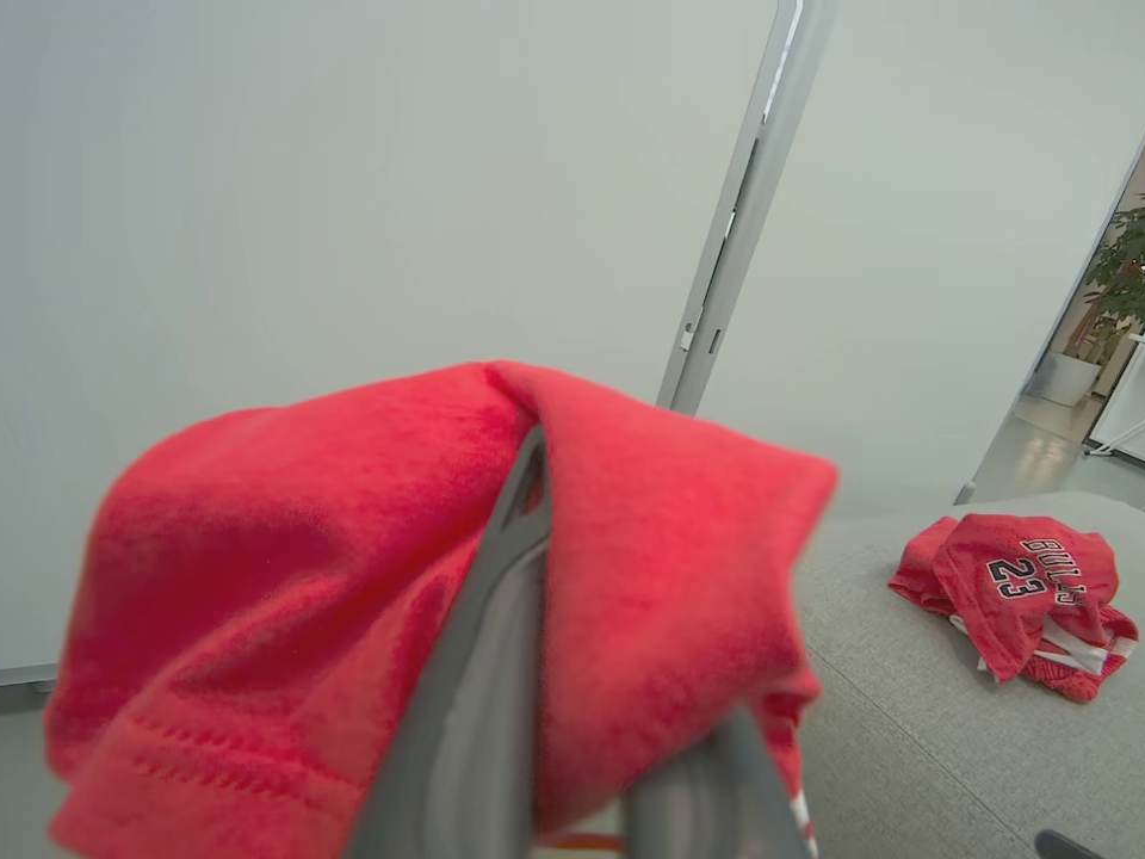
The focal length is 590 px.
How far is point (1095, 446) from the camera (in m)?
3.762
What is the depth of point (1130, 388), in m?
3.579
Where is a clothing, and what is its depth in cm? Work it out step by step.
Pixel: (1004, 574)
Endpoints: (977, 648), (1077, 533)
Span in the image = sqrt((1077 - 977)^2 + (648 - 533)^2) = 152 px
Actual span ≈ 12.0 cm
Distance from the camera = focal length * actual span / span in the image = 590 * 12.0 / 152 = 46.6 cm
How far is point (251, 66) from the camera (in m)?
0.426
